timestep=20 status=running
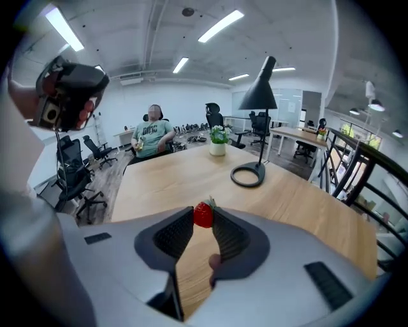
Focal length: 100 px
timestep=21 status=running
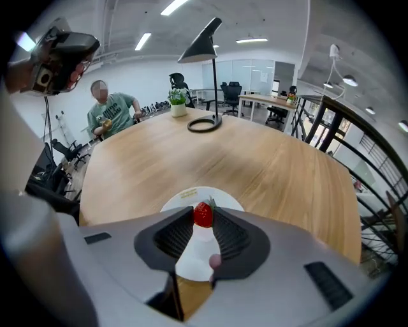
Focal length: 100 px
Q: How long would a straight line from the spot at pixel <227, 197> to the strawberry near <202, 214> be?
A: 7.6 centimeters
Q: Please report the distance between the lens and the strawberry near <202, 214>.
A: 10.5 centimeters
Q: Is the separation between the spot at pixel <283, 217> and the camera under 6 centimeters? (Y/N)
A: N
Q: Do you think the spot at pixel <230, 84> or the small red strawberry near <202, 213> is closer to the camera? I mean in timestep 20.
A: the small red strawberry near <202, 213>
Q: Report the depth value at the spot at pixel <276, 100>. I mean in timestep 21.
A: 133.0 centimeters
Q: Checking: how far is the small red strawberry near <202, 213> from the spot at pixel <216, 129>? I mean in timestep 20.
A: 54.1 centimeters
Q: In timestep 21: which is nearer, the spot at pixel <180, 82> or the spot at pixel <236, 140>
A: the spot at pixel <236, 140>
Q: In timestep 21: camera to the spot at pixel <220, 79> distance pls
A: 419.9 centimeters
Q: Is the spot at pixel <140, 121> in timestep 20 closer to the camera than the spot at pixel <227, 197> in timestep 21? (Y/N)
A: N
